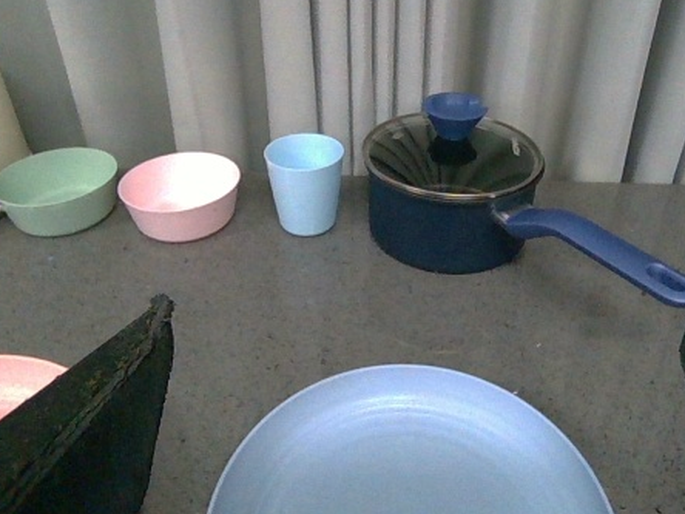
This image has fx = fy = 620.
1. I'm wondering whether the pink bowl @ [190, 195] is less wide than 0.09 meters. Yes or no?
No
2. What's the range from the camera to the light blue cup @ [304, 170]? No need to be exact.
Approx. 0.55 meters
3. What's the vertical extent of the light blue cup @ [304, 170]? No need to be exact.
Approx. 0.08 meters
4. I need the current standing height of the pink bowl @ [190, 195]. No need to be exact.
Approx. 0.04 meters
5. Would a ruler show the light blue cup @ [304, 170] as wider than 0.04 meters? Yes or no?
Yes
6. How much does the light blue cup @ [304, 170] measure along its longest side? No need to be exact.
Approx. 0.10 meters
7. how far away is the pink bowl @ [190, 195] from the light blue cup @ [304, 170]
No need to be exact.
Approx. 0.16 meters
